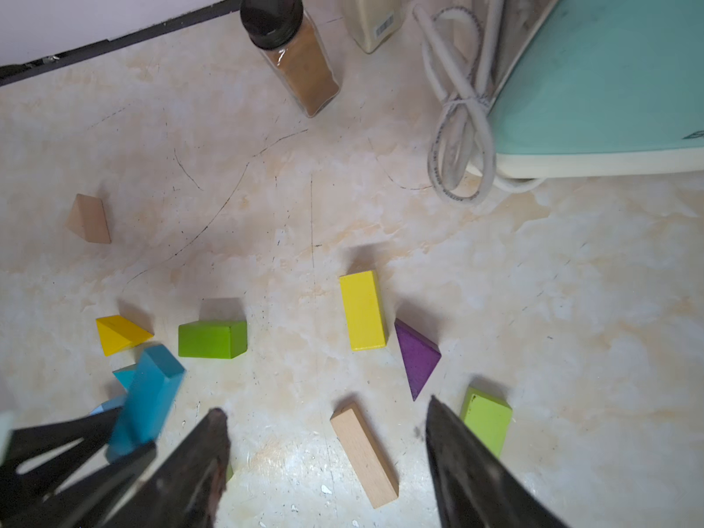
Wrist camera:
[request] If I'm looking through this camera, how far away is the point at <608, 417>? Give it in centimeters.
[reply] 24.3 cm
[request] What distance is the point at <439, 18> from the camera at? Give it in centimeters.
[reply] 19.2 cm
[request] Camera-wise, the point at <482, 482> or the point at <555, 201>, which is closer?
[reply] the point at <482, 482>
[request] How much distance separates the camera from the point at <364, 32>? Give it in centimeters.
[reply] 26.1 cm
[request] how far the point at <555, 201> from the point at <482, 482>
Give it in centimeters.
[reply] 24.7 cm
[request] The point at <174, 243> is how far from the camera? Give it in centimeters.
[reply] 32.4 cm
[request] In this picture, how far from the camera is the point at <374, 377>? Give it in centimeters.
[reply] 27.7 cm
